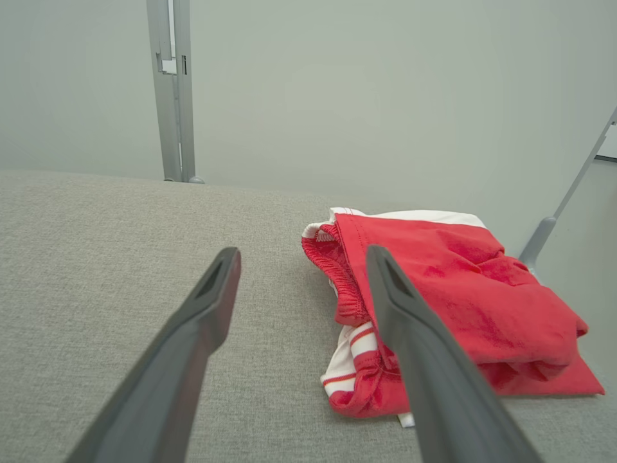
Report the depth value at the spot at x=180, y=258. ~0.285 m
camera to the garment at x=458, y=302 distance pls ~0.199 m
Length of the straight line joining the spot at x=366, y=109 and the garment at x=458, y=302? ~0.591 m
How far back is the spot at x=166, y=39 relative to the spot at x=445, y=233, as seen by the camera? ~0.336 m
